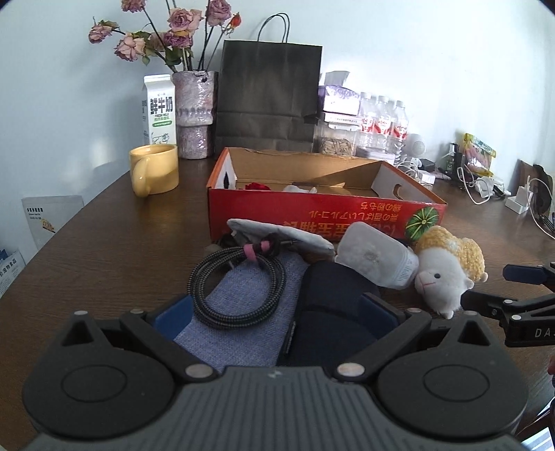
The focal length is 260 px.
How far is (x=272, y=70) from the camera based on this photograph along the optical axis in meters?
0.56

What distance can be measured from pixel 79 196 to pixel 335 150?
92.3 centimetres

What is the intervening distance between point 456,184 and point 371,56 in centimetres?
50.7

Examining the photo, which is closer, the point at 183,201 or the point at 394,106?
the point at 183,201

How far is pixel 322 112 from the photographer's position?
60.0 centimetres

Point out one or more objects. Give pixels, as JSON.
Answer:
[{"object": "coiled cable", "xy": [239, 287]}]

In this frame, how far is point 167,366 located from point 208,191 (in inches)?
9.42

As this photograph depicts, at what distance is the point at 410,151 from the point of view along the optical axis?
73.3 cm

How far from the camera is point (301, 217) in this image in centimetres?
30.4

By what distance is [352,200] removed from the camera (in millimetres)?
296

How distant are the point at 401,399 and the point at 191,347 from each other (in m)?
0.17

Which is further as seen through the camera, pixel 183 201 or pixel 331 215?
pixel 183 201

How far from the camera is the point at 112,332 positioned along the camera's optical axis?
2.99 inches

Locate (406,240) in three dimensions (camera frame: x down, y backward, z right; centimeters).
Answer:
(1.2, -33.8, 18.7)

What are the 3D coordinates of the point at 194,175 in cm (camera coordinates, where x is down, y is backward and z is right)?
(-12.4, -53.8, -17.7)

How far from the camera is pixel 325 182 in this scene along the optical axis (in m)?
0.52

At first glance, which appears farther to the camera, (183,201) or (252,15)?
(252,15)

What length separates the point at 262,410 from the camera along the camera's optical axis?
0.04 meters
